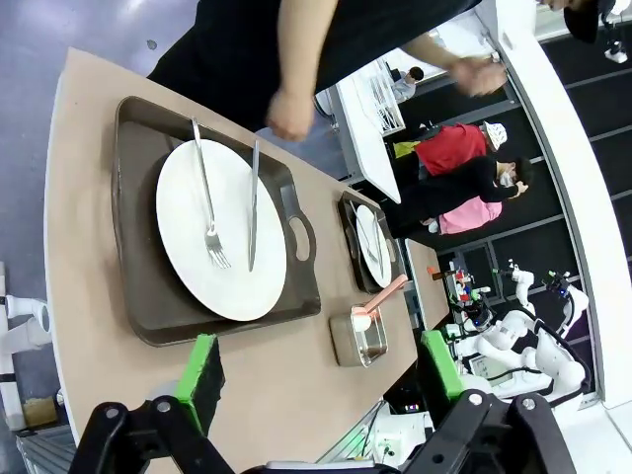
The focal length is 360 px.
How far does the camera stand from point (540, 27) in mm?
3313

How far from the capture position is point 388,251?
4.021 ft

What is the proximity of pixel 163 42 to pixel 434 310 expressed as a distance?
93.83 inches

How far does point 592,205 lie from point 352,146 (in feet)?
11.65

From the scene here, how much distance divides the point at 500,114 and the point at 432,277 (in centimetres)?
272.8

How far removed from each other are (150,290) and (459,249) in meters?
4.46

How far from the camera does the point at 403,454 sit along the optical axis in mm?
1014

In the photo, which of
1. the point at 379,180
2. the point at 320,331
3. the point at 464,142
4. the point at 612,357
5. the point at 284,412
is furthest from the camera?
the point at 612,357

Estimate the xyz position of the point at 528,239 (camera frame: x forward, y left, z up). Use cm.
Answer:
(390.1, -263.9, 3.6)

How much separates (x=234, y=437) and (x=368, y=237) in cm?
76.9

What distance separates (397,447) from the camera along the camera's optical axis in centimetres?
101.7

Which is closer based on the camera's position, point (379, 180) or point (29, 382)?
point (29, 382)

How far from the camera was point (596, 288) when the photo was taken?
318.2 centimetres

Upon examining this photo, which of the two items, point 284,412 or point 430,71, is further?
point 430,71

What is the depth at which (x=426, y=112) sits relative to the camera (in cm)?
436.5

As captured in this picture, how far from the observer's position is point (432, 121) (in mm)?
4336

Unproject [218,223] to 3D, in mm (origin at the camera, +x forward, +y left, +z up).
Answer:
(474, 131, 25)

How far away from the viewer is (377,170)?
1.54 m

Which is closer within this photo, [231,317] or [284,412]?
[231,317]

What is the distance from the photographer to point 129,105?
14.48 inches

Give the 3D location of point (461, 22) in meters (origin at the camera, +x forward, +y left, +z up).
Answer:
(3.813, -1.920, 2.886)

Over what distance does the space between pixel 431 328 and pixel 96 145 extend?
7.228 feet

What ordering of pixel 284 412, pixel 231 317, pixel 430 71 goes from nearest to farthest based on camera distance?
pixel 231 317 → pixel 284 412 → pixel 430 71
